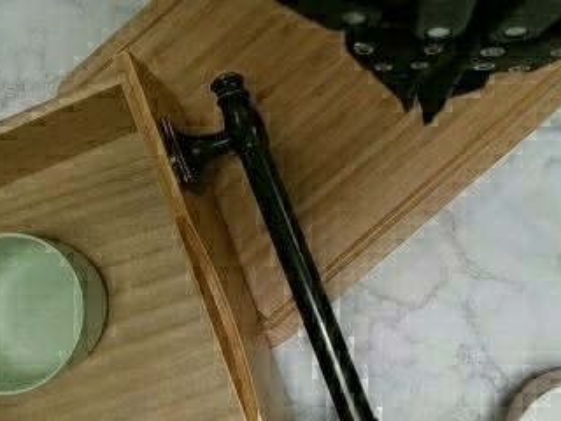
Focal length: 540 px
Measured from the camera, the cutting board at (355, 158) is 43.9 centimeters away.
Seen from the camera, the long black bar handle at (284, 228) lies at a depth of 36.5 centimeters.
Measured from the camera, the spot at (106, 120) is 41.0 centimeters away.
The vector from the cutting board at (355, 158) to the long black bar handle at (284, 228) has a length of 10.9 centimeters.
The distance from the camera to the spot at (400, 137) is 43.6 centimeters.
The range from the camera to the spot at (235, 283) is 39.5 centimeters.
